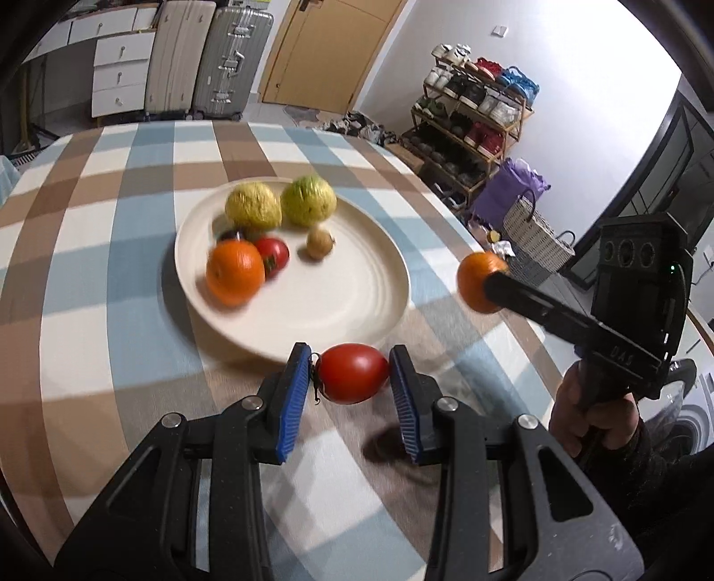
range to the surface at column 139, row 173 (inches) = 9.0
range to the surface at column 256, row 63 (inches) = 44.8
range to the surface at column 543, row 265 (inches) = 37.8
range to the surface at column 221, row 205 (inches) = 8.9
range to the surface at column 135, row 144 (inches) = 10.1
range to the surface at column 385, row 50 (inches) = 71.6
